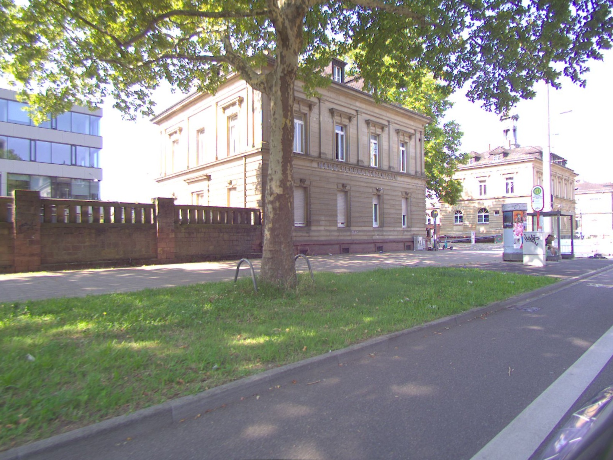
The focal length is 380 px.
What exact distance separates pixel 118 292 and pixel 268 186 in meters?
3.97

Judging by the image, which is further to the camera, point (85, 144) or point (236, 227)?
point (85, 144)

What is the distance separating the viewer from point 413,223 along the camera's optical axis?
92.4 feet

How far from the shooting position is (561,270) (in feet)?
48.1

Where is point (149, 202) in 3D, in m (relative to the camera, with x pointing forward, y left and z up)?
(14.76, 6.25, 1.04)

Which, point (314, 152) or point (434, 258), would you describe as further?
point (314, 152)

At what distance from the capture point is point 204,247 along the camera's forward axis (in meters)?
16.4

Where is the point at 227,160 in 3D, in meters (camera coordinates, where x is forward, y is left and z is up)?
(20.76, 4.39, 3.68)

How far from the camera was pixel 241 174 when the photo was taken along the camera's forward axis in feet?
65.1

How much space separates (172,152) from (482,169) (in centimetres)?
4310

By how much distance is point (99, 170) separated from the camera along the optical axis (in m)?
44.1

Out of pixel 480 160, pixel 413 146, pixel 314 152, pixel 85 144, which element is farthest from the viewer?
pixel 480 160

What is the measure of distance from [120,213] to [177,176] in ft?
38.7

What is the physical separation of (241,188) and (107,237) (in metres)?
7.83

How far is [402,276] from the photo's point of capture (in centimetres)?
1129

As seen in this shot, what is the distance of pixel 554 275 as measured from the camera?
41.1 feet

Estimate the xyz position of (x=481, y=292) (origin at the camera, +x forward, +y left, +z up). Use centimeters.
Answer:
(857, -377, -130)

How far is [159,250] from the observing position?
14825 mm

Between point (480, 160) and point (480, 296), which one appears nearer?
point (480, 296)

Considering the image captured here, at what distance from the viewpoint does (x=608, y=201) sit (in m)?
83.2

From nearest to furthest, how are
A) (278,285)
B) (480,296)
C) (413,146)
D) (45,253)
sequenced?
(278,285) → (480,296) → (45,253) → (413,146)

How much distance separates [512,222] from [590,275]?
224 inches

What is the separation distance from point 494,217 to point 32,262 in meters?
52.9
